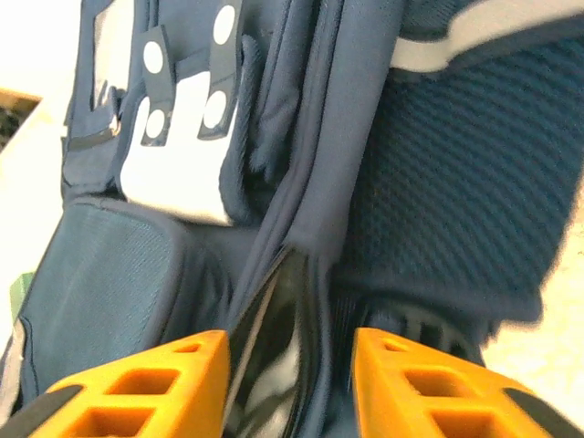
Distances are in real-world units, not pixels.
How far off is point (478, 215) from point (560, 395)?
99 millimetres

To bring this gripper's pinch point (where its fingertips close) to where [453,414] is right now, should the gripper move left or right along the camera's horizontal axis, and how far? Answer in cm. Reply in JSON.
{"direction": "right", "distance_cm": 2.6}

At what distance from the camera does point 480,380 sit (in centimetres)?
6.6

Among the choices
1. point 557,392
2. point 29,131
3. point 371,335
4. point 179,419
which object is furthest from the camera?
point 29,131

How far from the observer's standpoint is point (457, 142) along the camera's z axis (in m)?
0.098

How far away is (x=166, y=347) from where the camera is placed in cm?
8.0

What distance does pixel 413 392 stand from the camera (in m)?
0.062

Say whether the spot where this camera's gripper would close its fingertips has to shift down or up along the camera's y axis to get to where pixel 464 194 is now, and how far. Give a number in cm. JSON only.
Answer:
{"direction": "up", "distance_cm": 4.2}

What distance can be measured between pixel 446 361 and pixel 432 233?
0.039m

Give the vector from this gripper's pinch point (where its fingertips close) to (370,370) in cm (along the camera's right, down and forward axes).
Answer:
(1.5, -0.3, -1.7)

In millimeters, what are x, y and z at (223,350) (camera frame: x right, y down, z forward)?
(-17, 32, 86)

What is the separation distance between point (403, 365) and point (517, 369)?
0.109 metres

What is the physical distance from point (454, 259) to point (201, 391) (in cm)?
7.3

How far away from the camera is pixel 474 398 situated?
0.200ft

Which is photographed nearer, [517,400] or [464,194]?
[517,400]

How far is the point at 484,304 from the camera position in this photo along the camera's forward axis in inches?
3.69

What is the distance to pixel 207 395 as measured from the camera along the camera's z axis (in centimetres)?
7.3

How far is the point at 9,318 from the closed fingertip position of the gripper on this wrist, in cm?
67.3

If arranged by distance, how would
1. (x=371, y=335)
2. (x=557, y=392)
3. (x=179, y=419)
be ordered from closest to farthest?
1. (x=179, y=419)
2. (x=371, y=335)
3. (x=557, y=392)

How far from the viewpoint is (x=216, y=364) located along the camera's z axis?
0.080 meters

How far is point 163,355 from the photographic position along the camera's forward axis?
0.076 metres

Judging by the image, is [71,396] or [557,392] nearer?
[71,396]

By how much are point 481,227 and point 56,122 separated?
0.544 meters

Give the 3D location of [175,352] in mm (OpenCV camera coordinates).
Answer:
(-26, 29, 77)

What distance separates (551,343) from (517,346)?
1.2cm

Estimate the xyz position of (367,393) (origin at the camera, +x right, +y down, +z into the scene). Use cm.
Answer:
(1.7, 4.0, 8.0)
